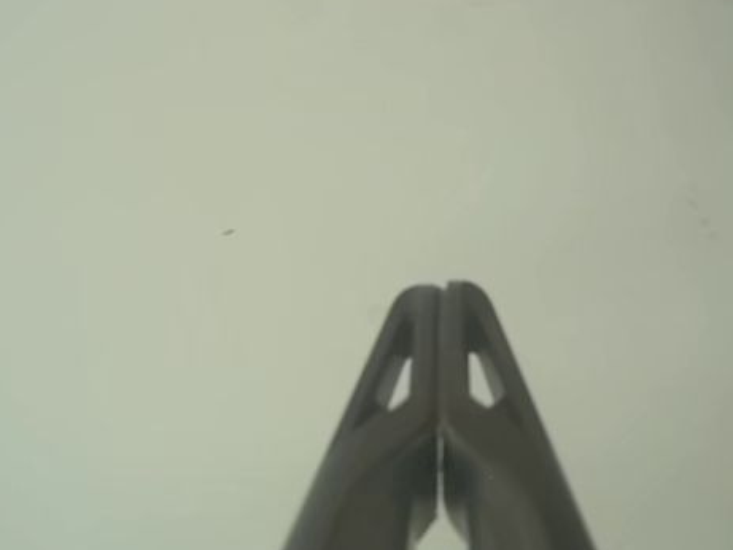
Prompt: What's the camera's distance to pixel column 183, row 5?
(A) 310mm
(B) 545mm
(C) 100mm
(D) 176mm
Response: (B) 545mm

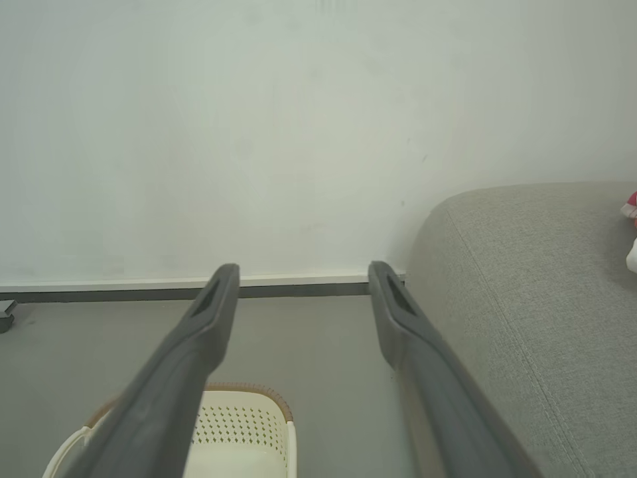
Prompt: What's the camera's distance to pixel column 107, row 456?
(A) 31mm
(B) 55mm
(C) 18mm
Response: (B) 55mm

